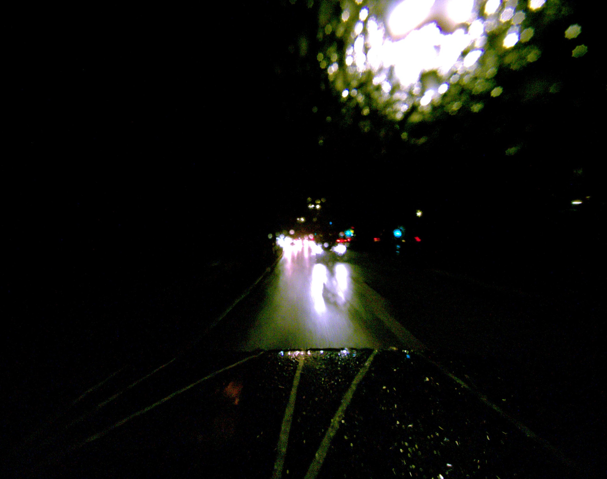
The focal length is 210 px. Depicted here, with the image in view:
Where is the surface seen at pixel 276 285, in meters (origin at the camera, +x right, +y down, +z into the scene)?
(-0.98, 1.56, 7.52)

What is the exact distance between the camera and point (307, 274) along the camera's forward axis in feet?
31.3

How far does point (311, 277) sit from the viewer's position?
874 centimetres

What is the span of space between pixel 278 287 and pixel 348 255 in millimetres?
11808

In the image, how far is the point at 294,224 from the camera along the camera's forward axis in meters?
69.6

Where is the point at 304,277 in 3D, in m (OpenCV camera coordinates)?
(-0.02, 1.49, 8.91)

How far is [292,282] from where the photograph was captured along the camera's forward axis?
807 centimetres

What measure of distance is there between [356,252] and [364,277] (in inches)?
478

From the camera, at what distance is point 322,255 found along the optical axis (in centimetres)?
1498

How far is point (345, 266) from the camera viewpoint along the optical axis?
39.2ft

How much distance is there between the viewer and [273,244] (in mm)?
23545

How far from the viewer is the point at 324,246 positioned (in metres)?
14.9

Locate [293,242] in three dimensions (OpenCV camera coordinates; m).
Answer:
(-2.49, 0.07, 45.46)

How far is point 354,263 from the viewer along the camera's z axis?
43.9ft
